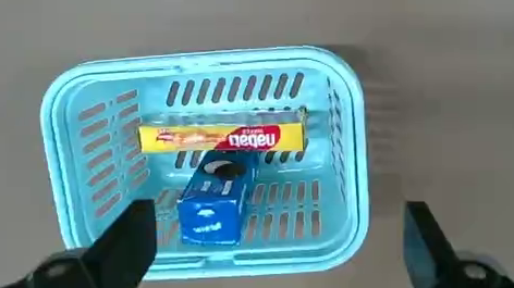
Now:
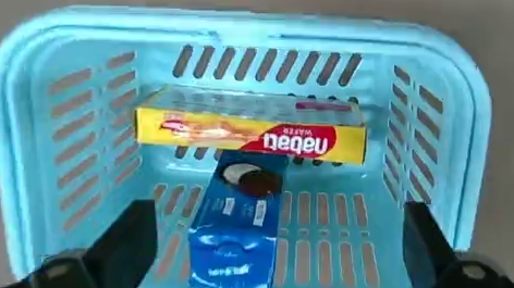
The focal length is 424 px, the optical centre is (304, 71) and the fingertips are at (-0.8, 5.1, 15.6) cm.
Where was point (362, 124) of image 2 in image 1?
[299, 122]
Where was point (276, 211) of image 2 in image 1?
[239, 186]
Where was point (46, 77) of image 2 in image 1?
[75, 110]
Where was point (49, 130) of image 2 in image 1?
[81, 146]
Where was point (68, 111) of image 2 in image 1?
[92, 133]
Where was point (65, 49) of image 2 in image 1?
[86, 90]
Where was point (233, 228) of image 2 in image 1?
[208, 197]
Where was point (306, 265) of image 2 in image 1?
[269, 227]
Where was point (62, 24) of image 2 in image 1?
[82, 73]
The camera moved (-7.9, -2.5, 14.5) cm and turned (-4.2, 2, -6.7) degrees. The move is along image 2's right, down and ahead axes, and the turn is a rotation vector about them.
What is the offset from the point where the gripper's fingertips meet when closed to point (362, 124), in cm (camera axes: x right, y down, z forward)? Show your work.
Same point in image 1: (299, 122)
Lens distortion: small
With the camera's turn undone = (299, 122) rotated by (4.2, -2, 6.7) degrees = (280, 89)
Shift in x = 280 - 362 = -82 px
Pixels from centre = 280 - 304 = -24 px
Depth = (focal length × move right - pixels from centre × move ahead) / shift = (424 × (-7.9) - (-24) × 14.5) / (-82) = (-3349.6 - (-348)) / (-82) = -3001.6 / (-82) = 36.6 cm
Right of the camera = (x - centre x) × depth / focal length = (362 - 304) × 36.6 / 424 = 5.0 cm
Down from the camera = (y - centre y) × depth / focal length = (124 - 71) × 36.6 / 424 = 4.6 cm
Offset = (right, down, depth) - fingertips = (5.0, 4.6, 36.6) - (-0.8, 5.1, 15.6) = (5.8, -0.5, 21.0) cm
Would closing now pinch that exact spot? no
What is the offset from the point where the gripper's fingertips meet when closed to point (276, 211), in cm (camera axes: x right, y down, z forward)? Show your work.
Same point in image 1: (239, 186)
Lens distortion: small
With the camera's turn undone = (239, 186) rotated by (4.2, -2, 6.7) degrees = (214, 145)
Shift in y = 145 - 211 = -66 px
Pixels from centre = 145 - 71 = 74 px
Depth = (focal length × move down - pixels from centre × move ahead) / shift = (424 × (-2.5) - 74 × 14.5) / (-66) = (-1060 - 1073) / (-66) = -2133 / (-66) = 32.3 cm
Right of the camera ≈ -2.2 cm
Down from the camera ≈ 10.8 cm
Offset = (right, down, depth) - fingertips = (-2.2, 10.8, 32.3) - (-0.8, 5.1, 15.6) = (-1.4, 5.7, 16.7) cm
Would closing now pinch that exact spot? no
